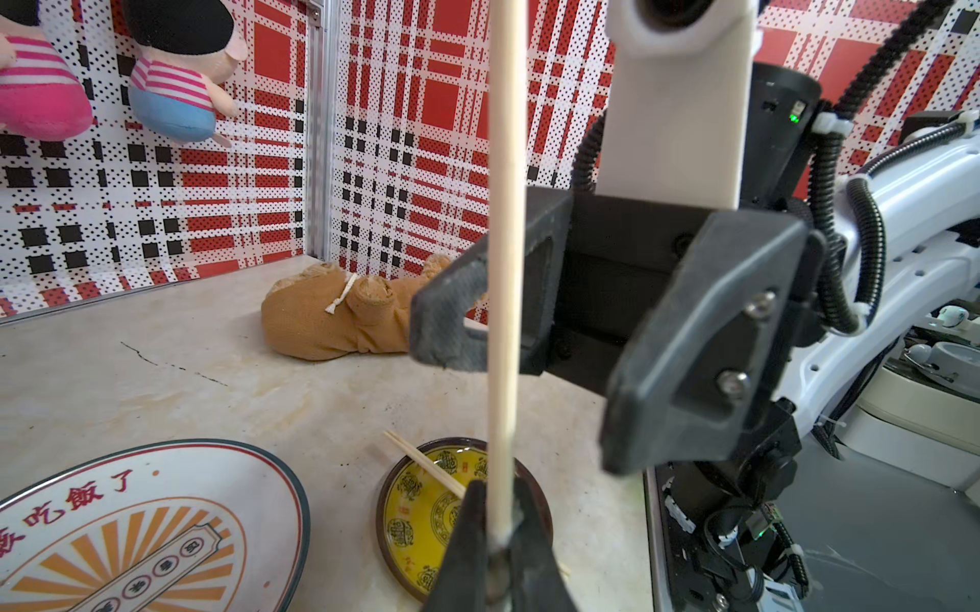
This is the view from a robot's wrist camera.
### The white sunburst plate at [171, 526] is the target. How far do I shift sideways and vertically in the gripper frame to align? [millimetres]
Left: 232 millimetres and down: 157 millimetres.

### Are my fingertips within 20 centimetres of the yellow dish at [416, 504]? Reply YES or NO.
NO.

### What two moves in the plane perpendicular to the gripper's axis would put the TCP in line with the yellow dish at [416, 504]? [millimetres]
Left: 70 millimetres and down: 199 millimetres.

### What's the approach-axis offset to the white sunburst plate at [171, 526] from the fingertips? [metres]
0.090 metres.

